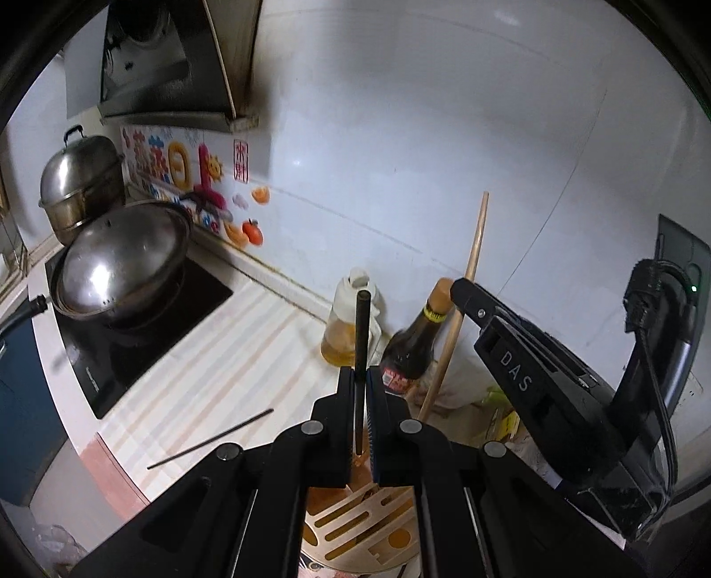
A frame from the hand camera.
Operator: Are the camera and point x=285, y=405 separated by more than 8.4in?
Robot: Yes
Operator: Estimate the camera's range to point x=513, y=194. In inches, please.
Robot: I'd say 9.8in.
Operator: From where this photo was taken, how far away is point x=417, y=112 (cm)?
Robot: Close to 24.3cm.
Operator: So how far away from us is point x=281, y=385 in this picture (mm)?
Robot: Roughly 437mm.
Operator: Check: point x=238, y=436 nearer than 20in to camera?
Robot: Yes
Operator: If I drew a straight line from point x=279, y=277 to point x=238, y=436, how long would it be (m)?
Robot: Best guess: 0.324m.
